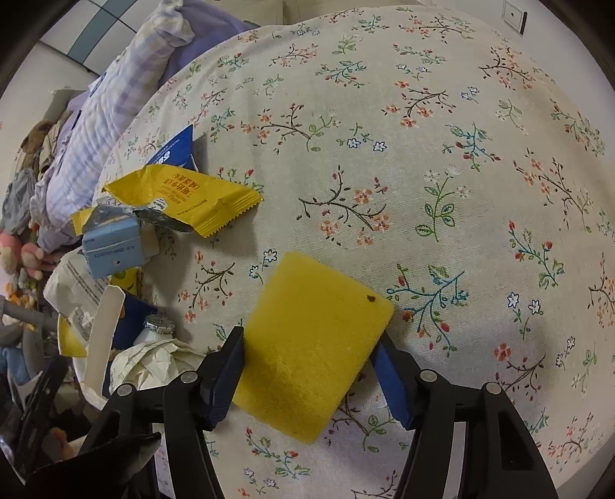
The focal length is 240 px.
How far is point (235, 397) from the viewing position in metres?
0.105

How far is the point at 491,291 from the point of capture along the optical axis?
103mm

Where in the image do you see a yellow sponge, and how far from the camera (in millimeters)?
(313, 346), 99 millimeters

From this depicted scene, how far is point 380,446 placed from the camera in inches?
4.28

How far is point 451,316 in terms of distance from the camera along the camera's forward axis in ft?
0.359

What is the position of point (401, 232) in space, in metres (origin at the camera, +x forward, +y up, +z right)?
(0.125, 0.021, 0.051)

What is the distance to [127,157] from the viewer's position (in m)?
0.258

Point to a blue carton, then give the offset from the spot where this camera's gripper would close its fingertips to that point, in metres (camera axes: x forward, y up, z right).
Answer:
[113,250], offset (-0.001, 0.051, -0.142)

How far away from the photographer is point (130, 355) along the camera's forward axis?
110 millimetres

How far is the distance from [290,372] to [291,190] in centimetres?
11.1

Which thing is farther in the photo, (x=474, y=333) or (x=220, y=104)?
(x=220, y=104)

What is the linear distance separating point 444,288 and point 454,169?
0.242 feet

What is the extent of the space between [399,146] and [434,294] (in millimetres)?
95

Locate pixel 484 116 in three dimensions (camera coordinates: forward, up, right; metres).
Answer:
(0.109, 0.113, 0.128)

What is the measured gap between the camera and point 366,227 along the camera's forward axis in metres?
0.132

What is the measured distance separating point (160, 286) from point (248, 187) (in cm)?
11.9

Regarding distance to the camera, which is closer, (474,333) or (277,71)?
(474,333)

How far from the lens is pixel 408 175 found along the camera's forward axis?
0.127 m

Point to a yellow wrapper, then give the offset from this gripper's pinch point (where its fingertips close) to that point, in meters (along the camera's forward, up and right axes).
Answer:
(185, 196), offset (0.016, 0.089, -0.089)

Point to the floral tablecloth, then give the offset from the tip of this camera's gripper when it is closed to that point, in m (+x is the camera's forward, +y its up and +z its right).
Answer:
(442, 134), offset (-0.008, 0.127, 0.088)

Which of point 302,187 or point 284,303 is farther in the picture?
point 302,187
